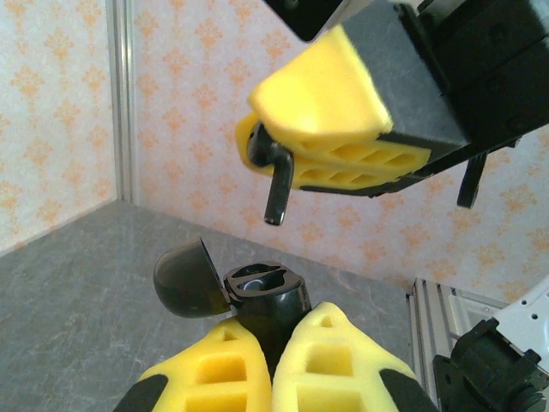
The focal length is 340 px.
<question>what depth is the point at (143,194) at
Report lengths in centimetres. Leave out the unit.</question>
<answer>87.3</answer>
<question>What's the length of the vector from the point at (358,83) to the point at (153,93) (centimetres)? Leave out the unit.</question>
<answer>75.3</answer>
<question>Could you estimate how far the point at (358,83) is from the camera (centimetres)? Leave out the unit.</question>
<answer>9.4</answer>
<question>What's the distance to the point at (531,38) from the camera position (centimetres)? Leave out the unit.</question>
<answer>10.4</answer>
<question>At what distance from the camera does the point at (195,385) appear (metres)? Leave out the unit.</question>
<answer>0.061</answer>
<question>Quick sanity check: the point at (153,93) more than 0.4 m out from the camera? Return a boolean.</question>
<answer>True</answer>
